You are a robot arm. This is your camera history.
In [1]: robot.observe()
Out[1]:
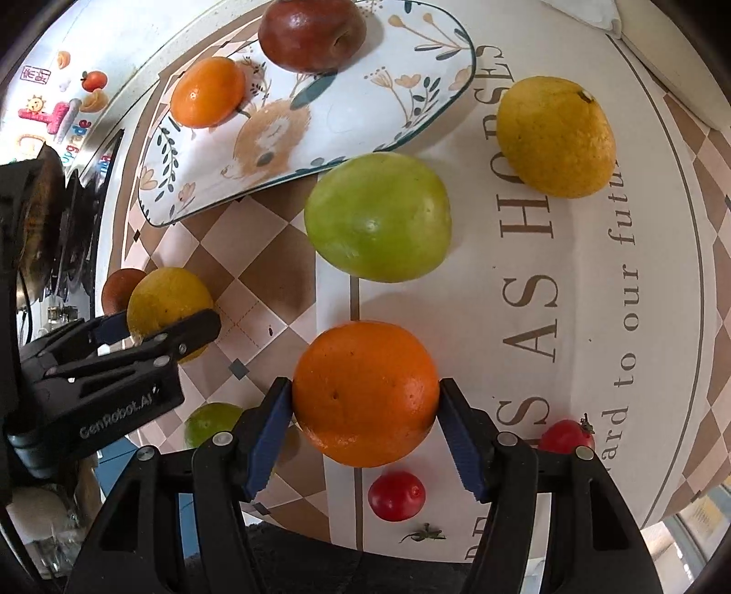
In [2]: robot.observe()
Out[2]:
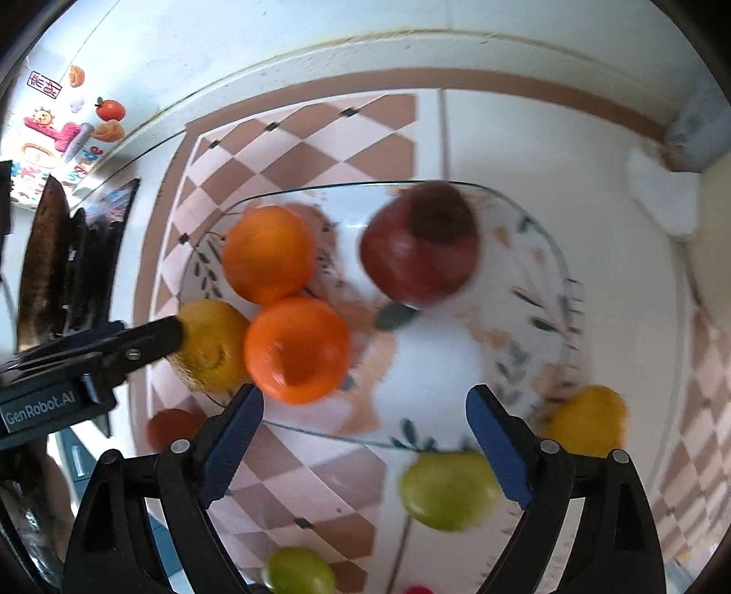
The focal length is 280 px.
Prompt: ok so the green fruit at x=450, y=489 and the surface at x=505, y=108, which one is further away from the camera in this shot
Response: surface at x=505, y=108

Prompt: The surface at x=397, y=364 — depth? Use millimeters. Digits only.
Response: 171

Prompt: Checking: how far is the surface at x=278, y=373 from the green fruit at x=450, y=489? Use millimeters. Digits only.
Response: 108

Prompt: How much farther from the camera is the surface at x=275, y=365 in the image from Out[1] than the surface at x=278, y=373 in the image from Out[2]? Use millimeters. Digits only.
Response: 25

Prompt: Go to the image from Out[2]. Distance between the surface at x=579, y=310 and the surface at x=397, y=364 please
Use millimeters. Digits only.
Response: 132

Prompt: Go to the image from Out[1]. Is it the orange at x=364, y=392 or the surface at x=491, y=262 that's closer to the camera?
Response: orange at x=364, y=392

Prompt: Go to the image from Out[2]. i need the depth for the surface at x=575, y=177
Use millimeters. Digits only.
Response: 157

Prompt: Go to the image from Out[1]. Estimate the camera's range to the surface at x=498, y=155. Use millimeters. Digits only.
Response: 117

